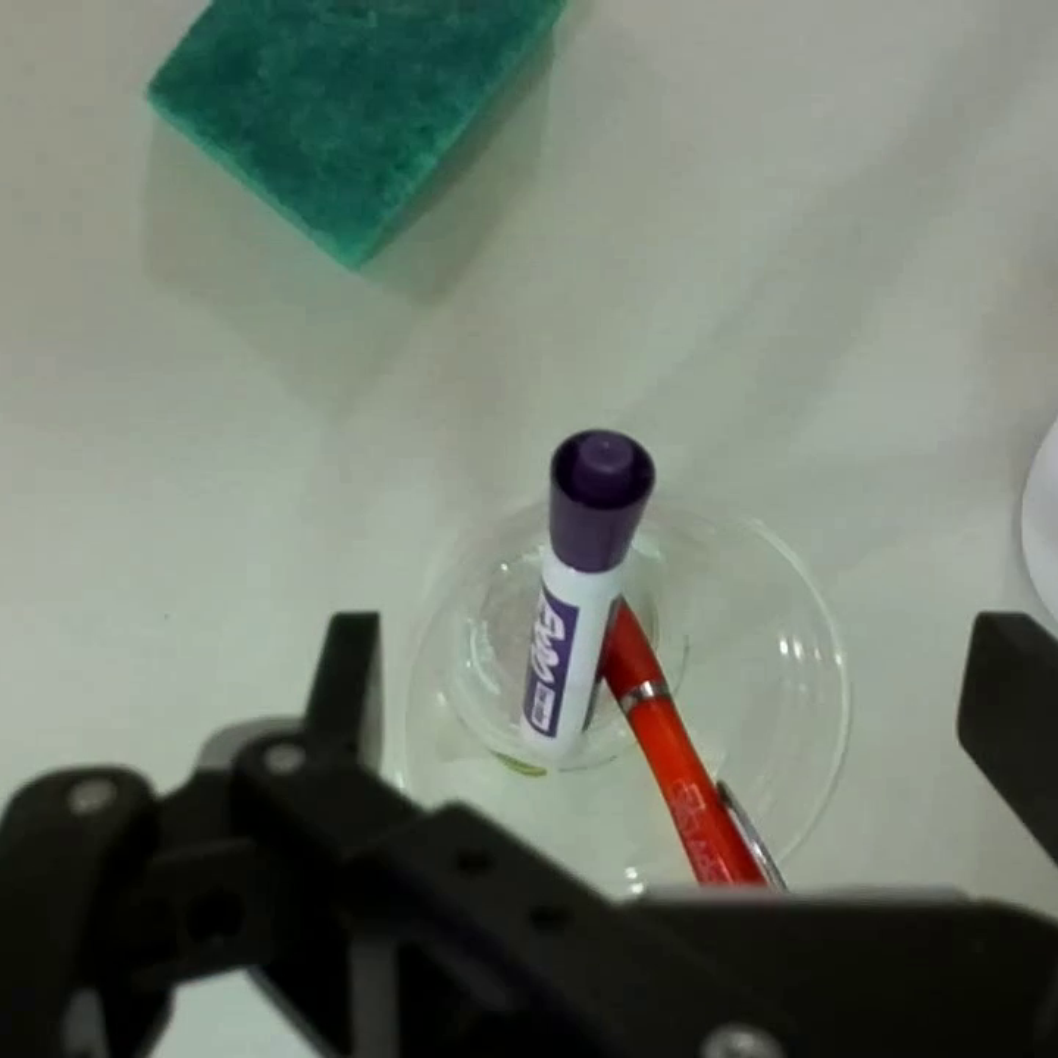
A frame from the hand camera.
Comparing the red pen at [716, 847] and the dark purple cap at [598, 465], the smaller distance from the camera belongs to the dark purple cap.
